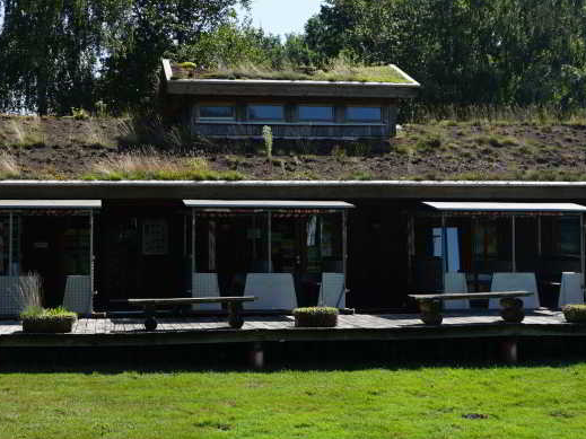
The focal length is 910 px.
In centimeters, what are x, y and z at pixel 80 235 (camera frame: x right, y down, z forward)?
(-394, 29, 1666)

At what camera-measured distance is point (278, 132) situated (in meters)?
19.7

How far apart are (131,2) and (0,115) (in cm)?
1404

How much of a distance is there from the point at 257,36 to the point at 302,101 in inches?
733

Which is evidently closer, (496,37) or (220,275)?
(220,275)

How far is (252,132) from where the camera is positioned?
1963 centimetres

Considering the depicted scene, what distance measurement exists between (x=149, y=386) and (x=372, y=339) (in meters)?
3.81

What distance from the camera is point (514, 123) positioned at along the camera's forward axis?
22158 millimetres

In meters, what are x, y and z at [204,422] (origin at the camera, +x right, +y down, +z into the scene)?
(-0.94, 2.15, 9.68)

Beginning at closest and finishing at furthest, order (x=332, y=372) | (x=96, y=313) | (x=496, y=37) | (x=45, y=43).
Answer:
(x=332, y=372) < (x=96, y=313) < (x=45, y=43) < (x=496, y=37)

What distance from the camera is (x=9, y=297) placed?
14.5m

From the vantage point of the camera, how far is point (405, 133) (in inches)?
821

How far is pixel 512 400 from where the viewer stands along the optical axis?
11474 millimetres

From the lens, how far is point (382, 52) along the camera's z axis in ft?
129

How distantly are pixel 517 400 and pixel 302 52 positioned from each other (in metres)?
34.8

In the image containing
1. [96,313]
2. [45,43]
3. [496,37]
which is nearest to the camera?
[96,313]

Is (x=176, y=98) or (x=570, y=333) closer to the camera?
(x=570, y=333)

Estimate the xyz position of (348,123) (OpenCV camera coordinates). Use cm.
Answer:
(121, -213, 2020)

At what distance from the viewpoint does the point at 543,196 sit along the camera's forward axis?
1756cm

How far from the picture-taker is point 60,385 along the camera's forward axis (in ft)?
38.4

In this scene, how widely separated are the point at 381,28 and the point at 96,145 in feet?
77.6

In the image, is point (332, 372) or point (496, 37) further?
point (496, 37)

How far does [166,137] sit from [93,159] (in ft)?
7.38
